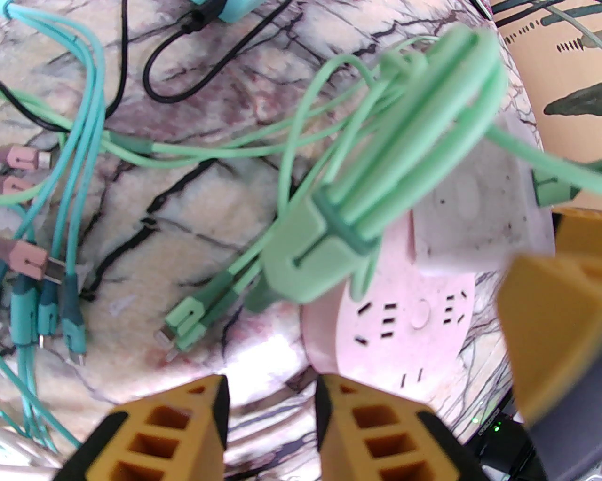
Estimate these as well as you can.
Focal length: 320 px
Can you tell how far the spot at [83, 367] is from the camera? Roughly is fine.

Approximately 4 inches

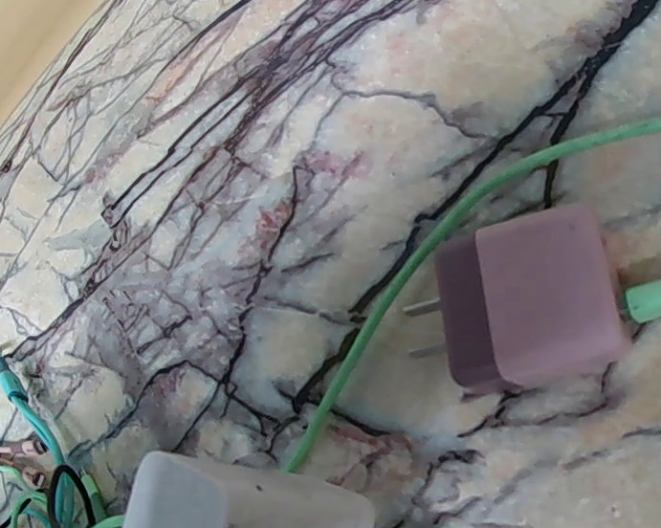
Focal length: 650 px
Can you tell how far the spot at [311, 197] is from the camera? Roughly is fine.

Approximately 10 inches

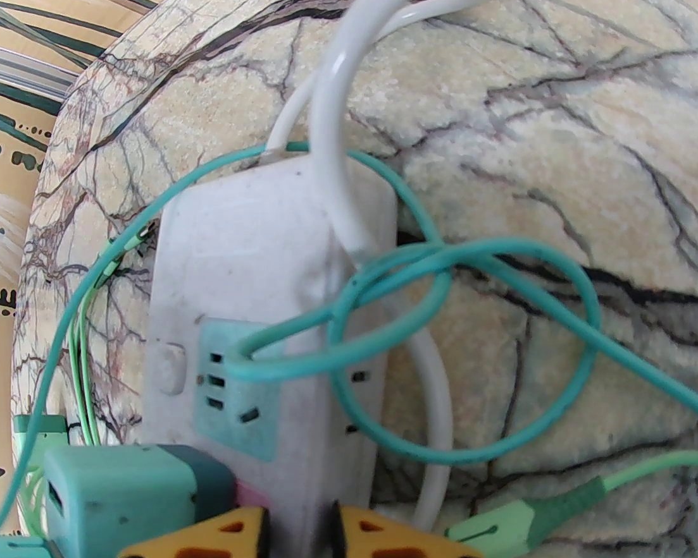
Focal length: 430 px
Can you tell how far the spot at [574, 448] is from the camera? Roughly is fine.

Approximately 3 inches

